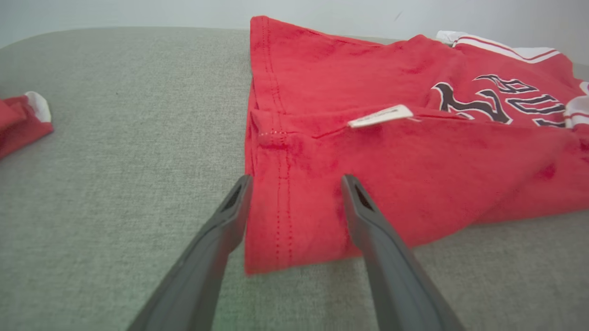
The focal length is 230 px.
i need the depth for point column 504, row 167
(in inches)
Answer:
4.6
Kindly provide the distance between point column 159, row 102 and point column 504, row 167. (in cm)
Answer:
21.9
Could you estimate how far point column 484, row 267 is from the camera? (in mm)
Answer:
102
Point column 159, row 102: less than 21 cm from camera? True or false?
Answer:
True.
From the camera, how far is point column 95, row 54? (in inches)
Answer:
8.2
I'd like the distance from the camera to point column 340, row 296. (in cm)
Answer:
9.2
